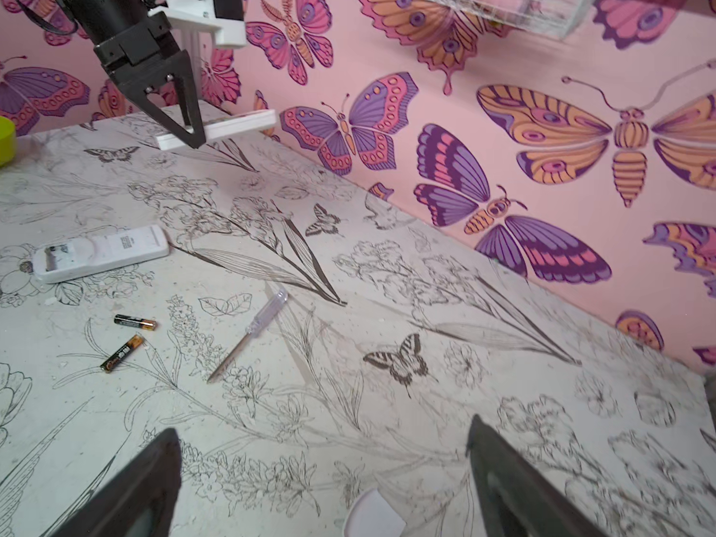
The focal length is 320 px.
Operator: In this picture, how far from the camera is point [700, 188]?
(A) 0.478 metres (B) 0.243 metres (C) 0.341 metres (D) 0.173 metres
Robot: (A) 0.478 metres
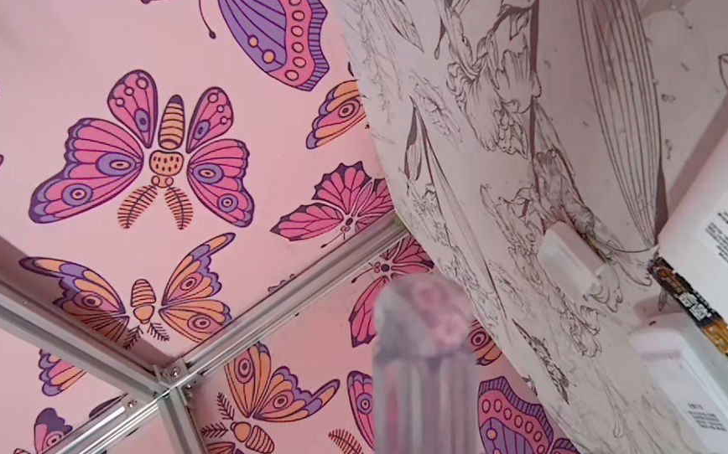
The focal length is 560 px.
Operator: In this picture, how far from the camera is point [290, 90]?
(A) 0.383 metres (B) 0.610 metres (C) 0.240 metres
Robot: (B) 0.610 metres
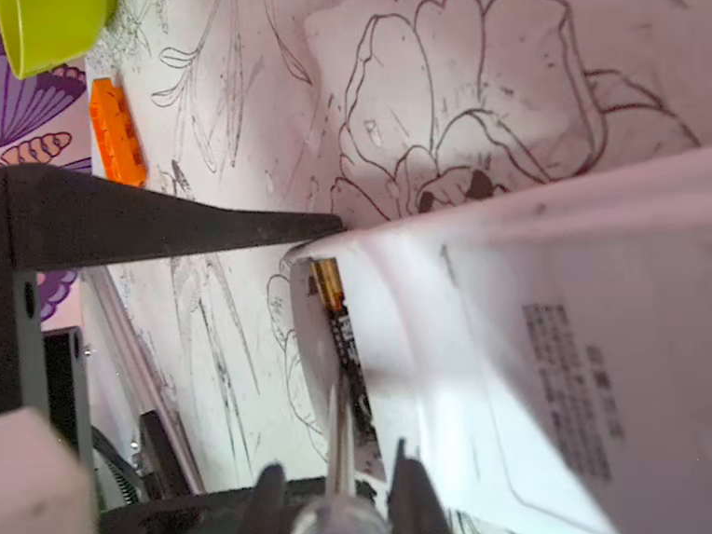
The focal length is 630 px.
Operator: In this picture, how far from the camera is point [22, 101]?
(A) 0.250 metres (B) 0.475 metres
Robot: (B) 0.475 metres
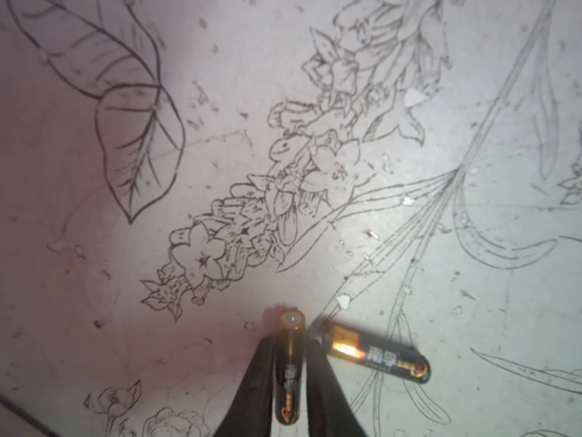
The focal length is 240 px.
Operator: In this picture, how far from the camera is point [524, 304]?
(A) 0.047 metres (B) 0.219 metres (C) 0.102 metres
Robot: (C) 0.102 metres
